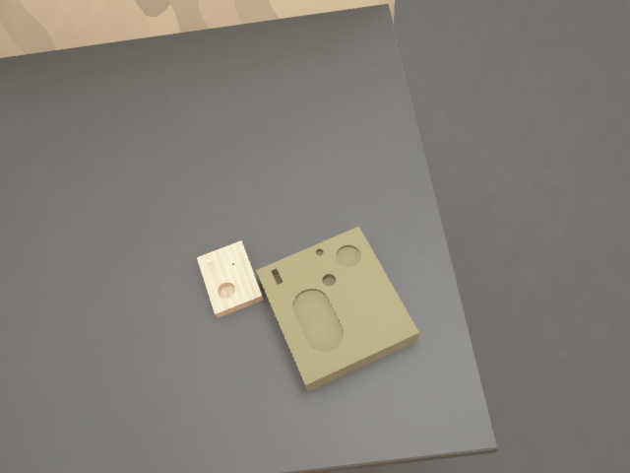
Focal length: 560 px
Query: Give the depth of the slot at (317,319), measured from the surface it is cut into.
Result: 0.6 cm
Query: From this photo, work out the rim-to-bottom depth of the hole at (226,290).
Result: 1.2 cm
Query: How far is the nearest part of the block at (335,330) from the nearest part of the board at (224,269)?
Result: 0.4 cm
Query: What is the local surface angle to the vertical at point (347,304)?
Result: 90°
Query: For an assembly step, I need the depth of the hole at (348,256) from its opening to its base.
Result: 0.6 cm
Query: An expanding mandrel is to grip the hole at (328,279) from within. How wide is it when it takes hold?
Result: 1.7 cm
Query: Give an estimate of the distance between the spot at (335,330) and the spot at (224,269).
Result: 16.9 cm
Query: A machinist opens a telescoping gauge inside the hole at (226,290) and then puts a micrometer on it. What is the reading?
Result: 2.3 cm
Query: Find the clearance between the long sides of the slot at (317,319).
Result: 4.5 cm
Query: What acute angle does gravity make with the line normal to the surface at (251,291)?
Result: 0°
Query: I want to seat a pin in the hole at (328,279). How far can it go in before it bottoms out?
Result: 1.1 cm
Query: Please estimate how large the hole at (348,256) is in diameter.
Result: 3.2 cm
